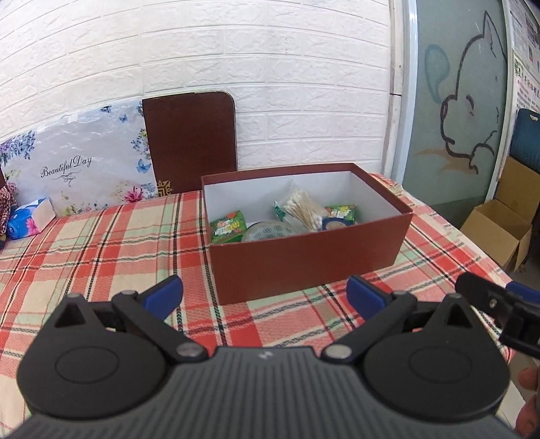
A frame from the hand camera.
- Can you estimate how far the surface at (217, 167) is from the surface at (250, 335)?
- 428 millimetres
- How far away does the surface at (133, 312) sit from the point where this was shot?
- 75 millimetres
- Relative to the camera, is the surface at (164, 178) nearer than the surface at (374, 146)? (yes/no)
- yes
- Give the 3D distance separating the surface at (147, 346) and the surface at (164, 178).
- 571 millimetres
